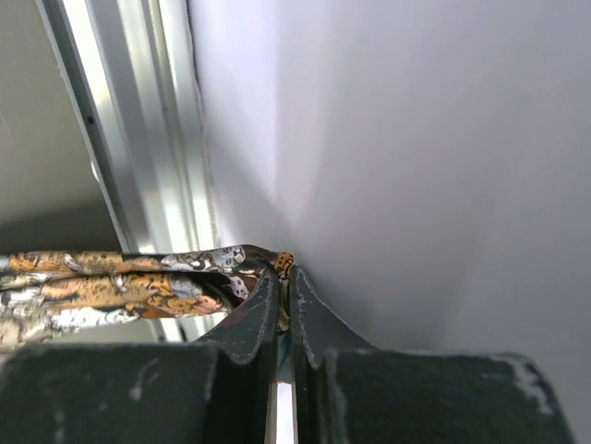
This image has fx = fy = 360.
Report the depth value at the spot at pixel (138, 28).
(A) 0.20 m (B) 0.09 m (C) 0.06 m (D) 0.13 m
D
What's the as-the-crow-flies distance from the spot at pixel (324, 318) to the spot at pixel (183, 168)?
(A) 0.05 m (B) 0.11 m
B
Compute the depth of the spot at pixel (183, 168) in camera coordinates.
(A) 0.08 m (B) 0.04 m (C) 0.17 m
C
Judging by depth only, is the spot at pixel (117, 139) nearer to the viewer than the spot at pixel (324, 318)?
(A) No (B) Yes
A
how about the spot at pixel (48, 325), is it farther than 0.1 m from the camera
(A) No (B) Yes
B
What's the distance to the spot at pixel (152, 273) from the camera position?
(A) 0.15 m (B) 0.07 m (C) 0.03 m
A
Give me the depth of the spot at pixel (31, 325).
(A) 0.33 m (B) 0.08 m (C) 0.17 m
C
